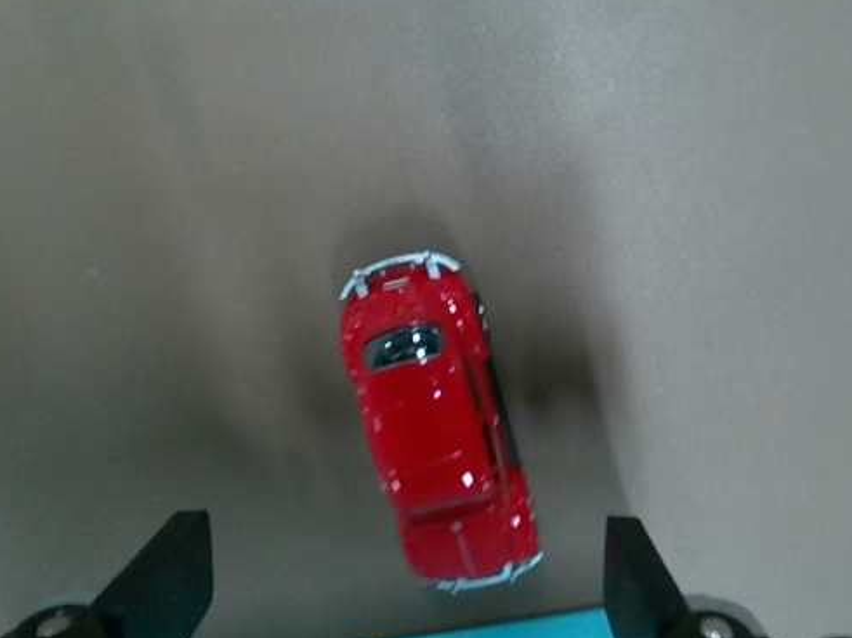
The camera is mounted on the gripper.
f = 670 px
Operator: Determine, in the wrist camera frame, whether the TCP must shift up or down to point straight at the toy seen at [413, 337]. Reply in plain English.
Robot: Up.
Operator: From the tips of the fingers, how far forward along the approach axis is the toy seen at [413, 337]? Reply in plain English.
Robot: Around 40 mm forward.
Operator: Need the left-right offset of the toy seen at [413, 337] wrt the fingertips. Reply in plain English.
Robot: That's 2 mm left.
